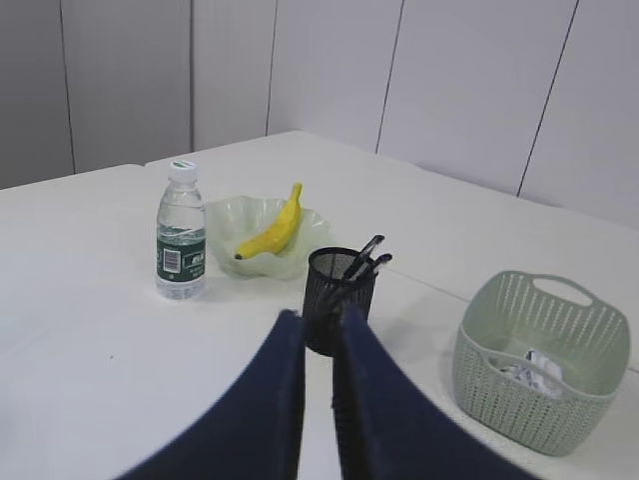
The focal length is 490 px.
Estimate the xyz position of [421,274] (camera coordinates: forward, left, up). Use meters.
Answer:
(0.791, -0.161, -0.086)

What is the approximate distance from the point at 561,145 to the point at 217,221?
799 mm

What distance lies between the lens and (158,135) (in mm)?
1753

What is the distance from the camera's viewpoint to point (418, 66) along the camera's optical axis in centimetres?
123.0

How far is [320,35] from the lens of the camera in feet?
4.406

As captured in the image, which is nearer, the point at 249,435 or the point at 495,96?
the point at 249,435

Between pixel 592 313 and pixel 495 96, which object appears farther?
pixel 495 96

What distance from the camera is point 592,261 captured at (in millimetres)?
912

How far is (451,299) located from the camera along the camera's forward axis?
2.395 feet

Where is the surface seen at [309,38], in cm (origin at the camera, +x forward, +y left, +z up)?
(136.7, 3.6, 50.7)

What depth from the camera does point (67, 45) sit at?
180.6 centimetres

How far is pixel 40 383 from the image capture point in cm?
48.1

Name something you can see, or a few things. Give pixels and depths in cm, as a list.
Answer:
- pen holder [334,281]: 53.1 cm

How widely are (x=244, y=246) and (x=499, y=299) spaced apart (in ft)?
1.147

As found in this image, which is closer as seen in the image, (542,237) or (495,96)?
(542,237)

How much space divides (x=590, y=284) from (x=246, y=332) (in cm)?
59.1

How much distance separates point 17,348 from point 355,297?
363mm

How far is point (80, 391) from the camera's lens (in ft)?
1.566
